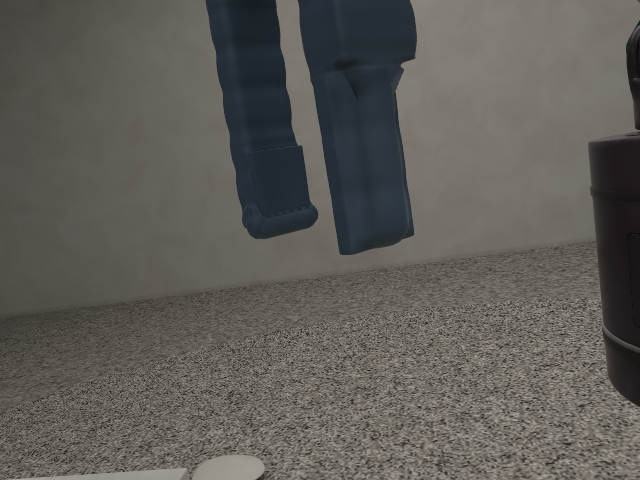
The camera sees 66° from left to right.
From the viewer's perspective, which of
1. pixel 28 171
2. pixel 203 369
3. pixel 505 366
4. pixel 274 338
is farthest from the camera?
pixel 28 171

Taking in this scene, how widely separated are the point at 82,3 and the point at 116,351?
11.473ft

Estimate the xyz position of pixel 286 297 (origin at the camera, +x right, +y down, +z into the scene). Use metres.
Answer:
(-0.298, 0.511, 4.350)

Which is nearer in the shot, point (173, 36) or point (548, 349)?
point (548, 349)

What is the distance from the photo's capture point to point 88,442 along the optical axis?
89.72 inches

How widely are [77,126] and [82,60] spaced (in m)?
0.658

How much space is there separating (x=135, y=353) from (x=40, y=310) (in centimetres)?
270.7

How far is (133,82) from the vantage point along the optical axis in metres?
4.898

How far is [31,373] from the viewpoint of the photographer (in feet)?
11.229

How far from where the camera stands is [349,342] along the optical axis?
2.998 m

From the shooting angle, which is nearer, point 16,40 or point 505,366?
point 505,366

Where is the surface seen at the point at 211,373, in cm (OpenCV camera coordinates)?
(-63.6, 78.3, 287.1)

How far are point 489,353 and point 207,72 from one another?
146.82 inches

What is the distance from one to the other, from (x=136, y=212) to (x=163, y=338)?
188.5cm

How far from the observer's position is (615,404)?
1.878m

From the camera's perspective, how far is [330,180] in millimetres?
191

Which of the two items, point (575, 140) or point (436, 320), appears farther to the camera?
point (575, 140)

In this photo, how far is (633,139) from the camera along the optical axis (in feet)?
1.817

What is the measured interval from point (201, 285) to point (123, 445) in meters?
3.016

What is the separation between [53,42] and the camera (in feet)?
16.230

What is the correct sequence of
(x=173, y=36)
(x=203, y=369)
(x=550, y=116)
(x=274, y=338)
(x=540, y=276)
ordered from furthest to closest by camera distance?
1. (x=173, y=36)
2. (x=550, y=116)
3. (x=540, y=276)
4. (x=274, y=338)
5. (x=203, y=369)

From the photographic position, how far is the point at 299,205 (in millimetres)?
258

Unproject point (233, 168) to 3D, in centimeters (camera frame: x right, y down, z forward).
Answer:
(-86.6, -71.6, 489.8)
